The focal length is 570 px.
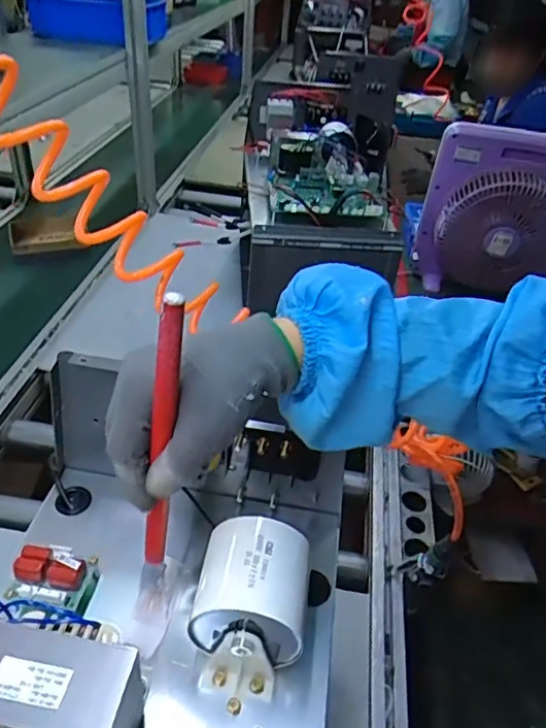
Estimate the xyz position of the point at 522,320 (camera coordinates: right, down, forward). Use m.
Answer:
(0.148, -0.026, 0.339)

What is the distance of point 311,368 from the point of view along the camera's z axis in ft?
1.137

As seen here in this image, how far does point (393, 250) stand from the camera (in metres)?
0.969

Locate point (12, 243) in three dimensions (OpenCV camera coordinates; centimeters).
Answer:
(-57.0, -26.3, 125.5)

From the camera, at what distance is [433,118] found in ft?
7.143

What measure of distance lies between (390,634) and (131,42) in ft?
4.370

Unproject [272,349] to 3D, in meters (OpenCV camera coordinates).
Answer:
(0.000, -0.009, 0.331)

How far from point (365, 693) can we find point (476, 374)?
45.1cm

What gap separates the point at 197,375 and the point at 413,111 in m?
2.174

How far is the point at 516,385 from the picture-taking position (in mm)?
346

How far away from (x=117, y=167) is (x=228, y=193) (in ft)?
1.024

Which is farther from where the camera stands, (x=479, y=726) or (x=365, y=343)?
(x=479, y=726)

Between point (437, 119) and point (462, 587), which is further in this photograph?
point (437, 119)

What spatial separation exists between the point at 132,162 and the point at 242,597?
1.325 m

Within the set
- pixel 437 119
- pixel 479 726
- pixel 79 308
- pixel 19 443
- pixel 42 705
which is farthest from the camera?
pixel 437 119

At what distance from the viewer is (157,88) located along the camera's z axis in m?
2.425

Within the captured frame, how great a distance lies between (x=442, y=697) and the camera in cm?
126.2

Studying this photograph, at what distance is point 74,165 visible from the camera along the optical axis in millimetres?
1534

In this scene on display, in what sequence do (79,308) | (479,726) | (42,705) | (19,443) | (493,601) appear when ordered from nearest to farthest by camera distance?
(42,705) → (19,443) → (79,308) → (479,726) → (493,601)

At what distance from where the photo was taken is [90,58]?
125.5 centimetres

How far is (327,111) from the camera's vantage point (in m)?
1.283

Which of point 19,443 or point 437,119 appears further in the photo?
point 437,119

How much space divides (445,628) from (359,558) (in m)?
0.738
